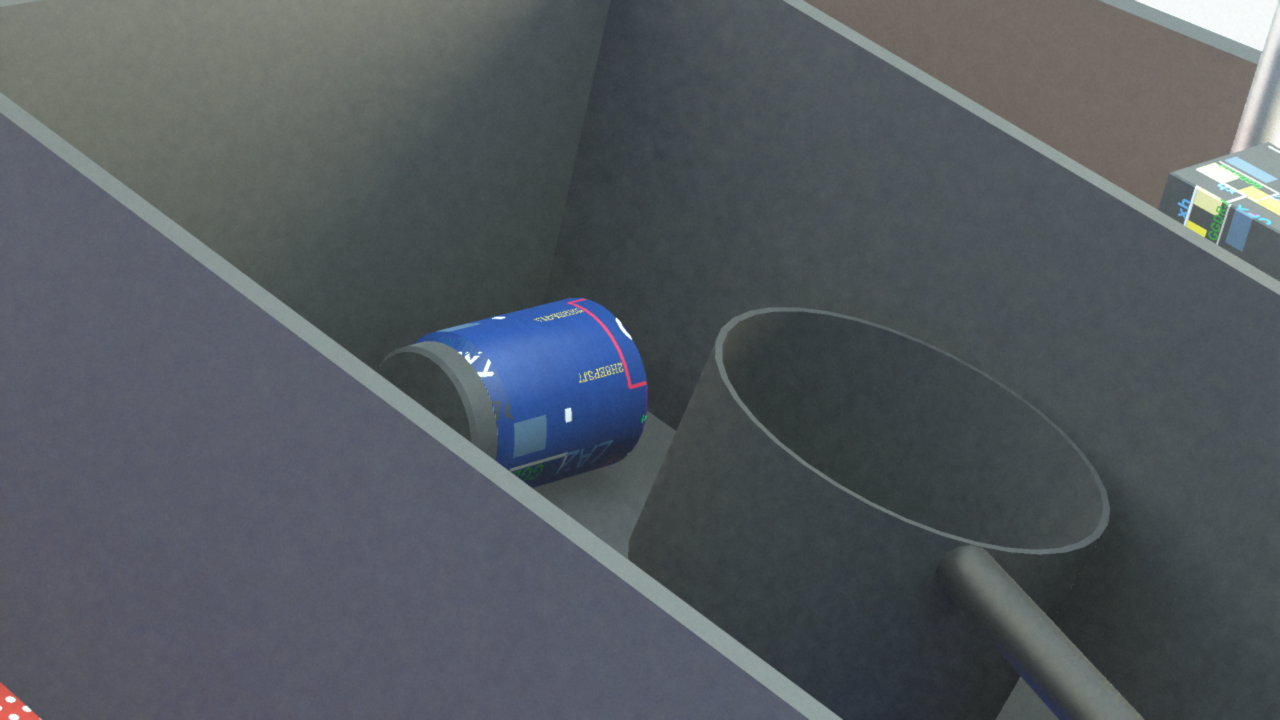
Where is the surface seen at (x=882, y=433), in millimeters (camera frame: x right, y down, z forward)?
(101, 31, 1540)

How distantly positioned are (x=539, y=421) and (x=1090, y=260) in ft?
0.799

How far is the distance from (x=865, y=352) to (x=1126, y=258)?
0.119 meters

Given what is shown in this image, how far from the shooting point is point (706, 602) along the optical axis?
1416mm

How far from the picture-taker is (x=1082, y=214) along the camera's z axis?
148.6cm

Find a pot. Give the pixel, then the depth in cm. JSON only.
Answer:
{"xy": [857, 562], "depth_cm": 138.1}

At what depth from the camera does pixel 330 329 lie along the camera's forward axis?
64.34 inches

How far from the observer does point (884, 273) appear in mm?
1570

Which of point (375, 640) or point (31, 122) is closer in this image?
point (375, 640)

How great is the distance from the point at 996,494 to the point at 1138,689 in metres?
0.099

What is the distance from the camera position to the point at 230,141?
5.028ft

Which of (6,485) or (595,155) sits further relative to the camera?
(595,155)

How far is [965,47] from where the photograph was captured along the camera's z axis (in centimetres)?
202.0

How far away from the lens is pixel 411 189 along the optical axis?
5.336ft

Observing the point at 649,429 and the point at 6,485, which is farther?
the point at 649,429

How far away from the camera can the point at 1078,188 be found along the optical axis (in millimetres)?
1485

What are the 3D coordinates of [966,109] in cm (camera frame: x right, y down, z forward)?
(13.5, -10.3, 151.9)

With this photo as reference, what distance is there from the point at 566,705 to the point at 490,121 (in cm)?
52.2
